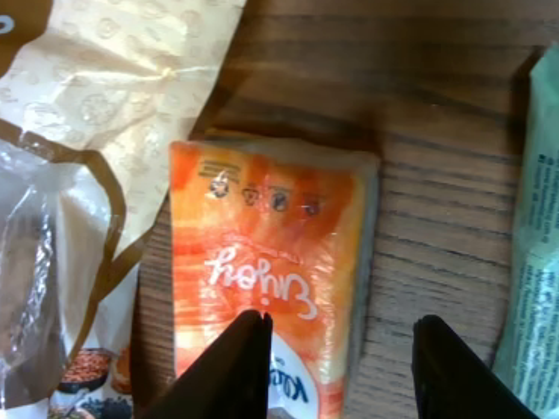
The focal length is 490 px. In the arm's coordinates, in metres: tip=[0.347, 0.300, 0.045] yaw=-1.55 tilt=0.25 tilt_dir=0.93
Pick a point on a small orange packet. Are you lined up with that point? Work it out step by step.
Small orange packet: at (274, 197)
Spot straight below the gripper: (370, 264)
Gap right in the picture ≈ -0.023 m
Gap up in the picture ≈ 0.018 m
Picture right, in the arm's axes = (cos(yaw), sin(yaw)) = (cos(-1.55), sin(-1.55)) = (0.021, -1.000)
Picture up, in the arm's axes = (-sin(yaw), cos(yaw)) = (1.000, 0.021)
Move = gap right × picture right + gap up × picture up = -0.023 × (0.021, -1.000) + 0.018 × (1.000, 0.021) = (0.018, 0.023) m
Goal = tip + move = (0.347, 0.300) + (0.018, 0.023) = (0.365, 0.323) m
Distance to move = √(0.018² + 0.023²) = 0.029 m
Lined up (within 0.02 m)? 0.029 ≥ 0.02, so no
